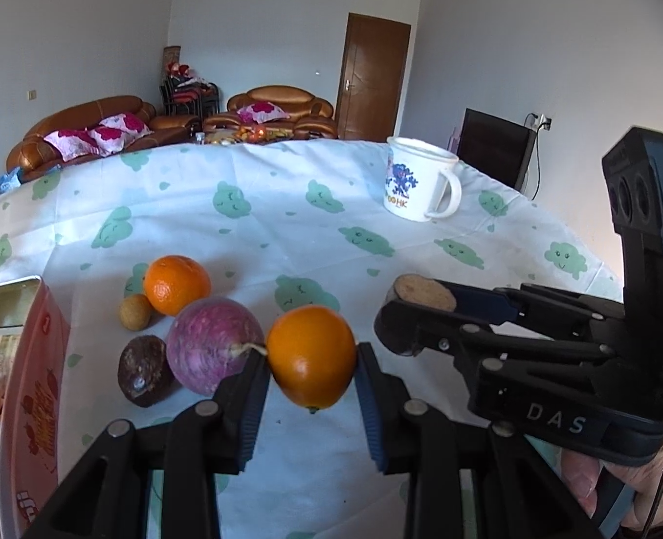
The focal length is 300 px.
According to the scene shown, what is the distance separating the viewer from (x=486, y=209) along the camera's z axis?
0.407 m

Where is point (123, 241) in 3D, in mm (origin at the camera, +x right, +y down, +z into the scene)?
(-213, -30, 253)

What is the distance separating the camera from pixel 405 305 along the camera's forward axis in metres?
0.135

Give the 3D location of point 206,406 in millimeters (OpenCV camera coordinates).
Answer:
(-35, 39, 73)

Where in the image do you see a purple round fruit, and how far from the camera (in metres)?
(214, 345), 0.122 metres

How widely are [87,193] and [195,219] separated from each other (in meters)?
0.151

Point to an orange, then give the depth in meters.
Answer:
(312, 356), 0.099 meters

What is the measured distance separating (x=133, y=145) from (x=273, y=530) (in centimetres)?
281.7

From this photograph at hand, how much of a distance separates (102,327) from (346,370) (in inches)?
7.04

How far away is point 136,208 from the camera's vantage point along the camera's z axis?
0.287 metres

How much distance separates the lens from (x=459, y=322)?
11.6 centimetres

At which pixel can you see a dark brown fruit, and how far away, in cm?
(144, 370), 12.1 cm

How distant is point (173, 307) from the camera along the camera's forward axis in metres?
0.173

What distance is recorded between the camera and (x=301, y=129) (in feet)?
9.947

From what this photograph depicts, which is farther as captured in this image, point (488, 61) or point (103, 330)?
point (488, 61)

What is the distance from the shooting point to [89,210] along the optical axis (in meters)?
0.258

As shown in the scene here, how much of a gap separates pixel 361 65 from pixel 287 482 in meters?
4.445

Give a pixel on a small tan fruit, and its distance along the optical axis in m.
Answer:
(135, 312), 0.164 m

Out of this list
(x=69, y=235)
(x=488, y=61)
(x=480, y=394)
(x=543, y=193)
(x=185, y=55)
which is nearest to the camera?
(x=480, y=394)

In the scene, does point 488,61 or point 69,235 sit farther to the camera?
point 488,61

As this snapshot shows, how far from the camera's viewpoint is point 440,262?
1.002 ft
